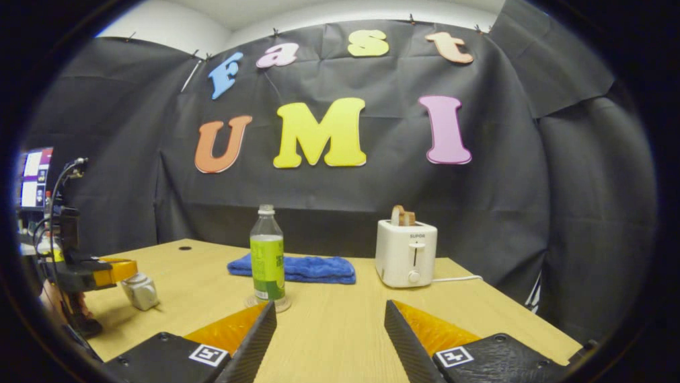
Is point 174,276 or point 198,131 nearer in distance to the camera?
point 174,276

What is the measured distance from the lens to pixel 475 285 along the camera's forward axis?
410mm

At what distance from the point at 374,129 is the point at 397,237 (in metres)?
0.455

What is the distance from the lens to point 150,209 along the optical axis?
0.849 m

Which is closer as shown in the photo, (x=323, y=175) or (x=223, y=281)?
(x=223, y=281)

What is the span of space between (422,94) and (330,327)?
34.26 inches

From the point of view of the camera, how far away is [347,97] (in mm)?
782

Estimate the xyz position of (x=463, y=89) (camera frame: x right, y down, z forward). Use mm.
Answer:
(482, -467, 654)

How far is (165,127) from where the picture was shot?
95.4 centimetres

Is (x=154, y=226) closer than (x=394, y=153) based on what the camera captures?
No

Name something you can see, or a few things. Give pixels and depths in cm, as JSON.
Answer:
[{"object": "bottle", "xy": [266, 253], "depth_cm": 35.3}]

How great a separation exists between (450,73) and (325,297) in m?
1.026

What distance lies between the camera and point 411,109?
70.9 cm

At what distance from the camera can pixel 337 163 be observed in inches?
29.06

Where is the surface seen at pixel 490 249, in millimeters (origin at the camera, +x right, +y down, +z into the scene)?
(519, 209, 577)

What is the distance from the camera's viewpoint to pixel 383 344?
0.770ft

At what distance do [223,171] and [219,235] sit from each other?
1.050 feet

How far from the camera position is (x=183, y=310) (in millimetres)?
260
